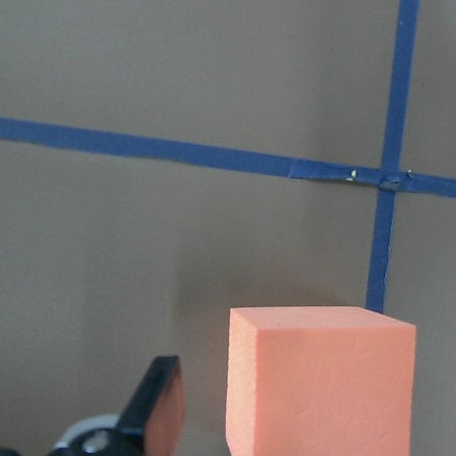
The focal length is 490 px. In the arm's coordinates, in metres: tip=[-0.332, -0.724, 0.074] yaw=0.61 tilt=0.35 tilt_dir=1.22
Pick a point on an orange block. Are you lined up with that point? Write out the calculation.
Orange block: at (320, 375)
Going straight down, the gripper lands at: (315, 362)
Offset right in the picture ≈ 0.002 m
Offset up in the picture ≈ -0.005 m
Picture right, in the arm's axes = (cos(yaw), sin(yaw)) = (cos(0.61), sin(0.61)) = (0.820, 0.573)
Picture up, in the arm's axes = (-sin(yaw), cos(yaw)) = (-0.573, 0.820)
Move = offset right × picture right + offset up × picture up = 0.002 × (0.820, 0.573) + (-0.005) × (-0.573, 0.820) = (0.005, -0.003) m
Target = tip + move = (-0.332, -0.724) + (0.005, -0.003) = (-0.327, -0.727) m
Length of the move = √(0.005² + (-0.003)²) = 0.006 m
Lined up (within 0.02 m)? 0.006 < 0.02, so yes
